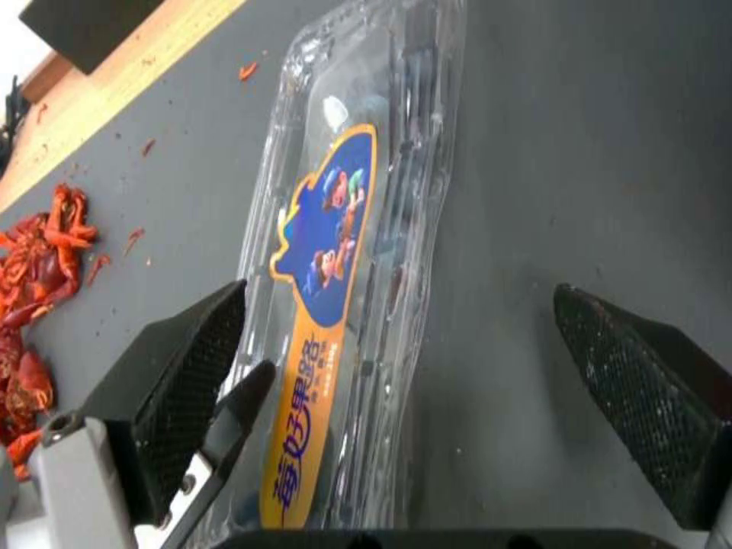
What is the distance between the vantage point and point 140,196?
31.9 centimetres

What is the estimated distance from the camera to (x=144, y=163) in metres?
0.335

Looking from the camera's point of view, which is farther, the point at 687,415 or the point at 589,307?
the point at 589,307

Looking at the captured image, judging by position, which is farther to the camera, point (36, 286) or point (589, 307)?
point (36, 286)

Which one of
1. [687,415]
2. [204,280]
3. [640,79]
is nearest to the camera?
[687,415]

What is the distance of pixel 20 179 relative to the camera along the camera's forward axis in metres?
0.497

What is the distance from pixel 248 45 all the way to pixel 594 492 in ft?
1.078

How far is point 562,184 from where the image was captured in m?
0.152

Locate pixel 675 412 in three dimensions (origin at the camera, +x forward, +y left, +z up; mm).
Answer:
(74, -61, -20)

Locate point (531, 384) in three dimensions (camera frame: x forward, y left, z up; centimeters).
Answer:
(13.5, -5.9, -2.9)

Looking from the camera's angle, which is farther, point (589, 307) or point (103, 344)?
point (103, 344)

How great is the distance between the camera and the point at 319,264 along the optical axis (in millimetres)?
168

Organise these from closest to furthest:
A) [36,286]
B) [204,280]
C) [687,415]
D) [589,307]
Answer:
[687,415], [589,307], [204,280], [36,286]

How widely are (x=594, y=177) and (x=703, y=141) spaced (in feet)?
0.113

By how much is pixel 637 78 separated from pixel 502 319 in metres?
0.093

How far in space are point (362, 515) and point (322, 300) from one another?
67 millimetres

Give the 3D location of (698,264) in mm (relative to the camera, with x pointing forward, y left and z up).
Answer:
(122, -109, 3)

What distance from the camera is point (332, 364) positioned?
0.152 meters

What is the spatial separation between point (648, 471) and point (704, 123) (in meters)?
0.109

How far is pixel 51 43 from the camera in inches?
18.65

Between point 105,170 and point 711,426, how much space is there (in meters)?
0.458

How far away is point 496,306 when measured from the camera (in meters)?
0.149

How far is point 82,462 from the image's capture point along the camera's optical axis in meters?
0.061
